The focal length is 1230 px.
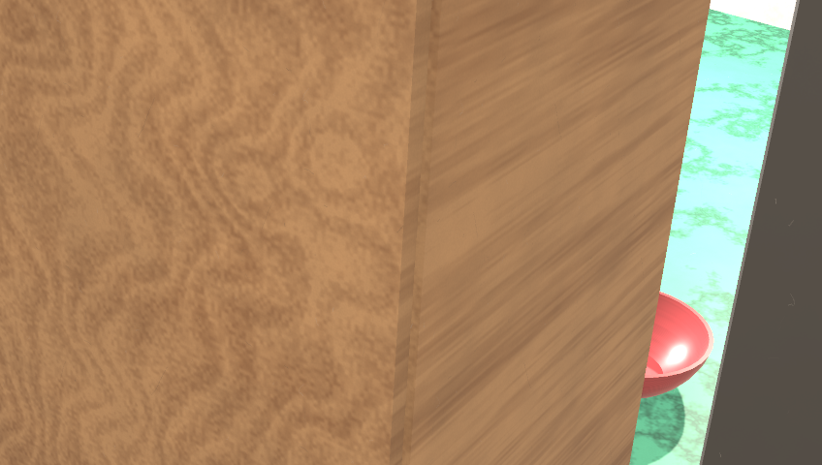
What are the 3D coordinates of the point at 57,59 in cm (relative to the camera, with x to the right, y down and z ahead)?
(-13.5, -6.6, 47.1)

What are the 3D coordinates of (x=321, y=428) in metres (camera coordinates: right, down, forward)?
(-0.034, 0.074, 0.463)

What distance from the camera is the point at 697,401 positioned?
805 millimetres

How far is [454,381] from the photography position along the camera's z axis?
1.528ft

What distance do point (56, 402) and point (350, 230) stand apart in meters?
0.216

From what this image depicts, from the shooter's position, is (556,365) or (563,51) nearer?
(563,51)

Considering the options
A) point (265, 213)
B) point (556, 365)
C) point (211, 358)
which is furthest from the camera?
point (556, 365)

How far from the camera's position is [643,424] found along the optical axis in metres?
0.779

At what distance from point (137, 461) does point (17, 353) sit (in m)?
0.079

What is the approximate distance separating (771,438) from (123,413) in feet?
0.946

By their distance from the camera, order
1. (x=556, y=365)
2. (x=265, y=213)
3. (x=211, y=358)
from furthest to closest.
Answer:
(x=556, y=365), (x=211, y=358), (x=265, y=213)

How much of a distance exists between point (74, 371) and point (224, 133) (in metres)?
0.168

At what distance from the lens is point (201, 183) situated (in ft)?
1.478

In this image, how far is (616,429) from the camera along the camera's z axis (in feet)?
2.175

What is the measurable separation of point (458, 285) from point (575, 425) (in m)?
0.188

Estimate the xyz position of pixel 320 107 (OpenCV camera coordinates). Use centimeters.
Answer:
(-3.0, -4.1, 40.4)

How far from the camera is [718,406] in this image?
0.552 m

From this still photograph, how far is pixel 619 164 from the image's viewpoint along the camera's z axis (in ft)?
1.781

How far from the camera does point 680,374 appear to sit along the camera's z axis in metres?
0.766

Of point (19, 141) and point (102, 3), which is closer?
point (102, 3)

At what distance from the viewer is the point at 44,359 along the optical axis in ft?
1.816

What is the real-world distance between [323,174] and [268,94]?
3.3cm
